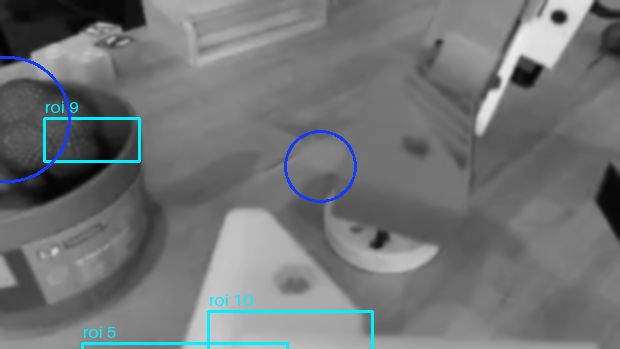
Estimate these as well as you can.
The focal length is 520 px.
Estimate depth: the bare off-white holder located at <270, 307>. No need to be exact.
4 in, roughly.
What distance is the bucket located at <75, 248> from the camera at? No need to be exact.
Approximately 12 in.
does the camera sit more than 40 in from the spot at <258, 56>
no
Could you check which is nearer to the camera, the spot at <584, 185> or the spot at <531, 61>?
The spot at <531, 61> is closer to the camera.
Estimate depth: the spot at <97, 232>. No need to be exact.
Its depth is about 12 in.
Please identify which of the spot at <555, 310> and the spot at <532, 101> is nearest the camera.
The spot at <555, 310>, it seems.
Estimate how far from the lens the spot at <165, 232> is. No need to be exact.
That's 16 in.
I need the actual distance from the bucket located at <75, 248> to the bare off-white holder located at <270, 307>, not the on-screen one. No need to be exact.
Somewhere around 9 in.
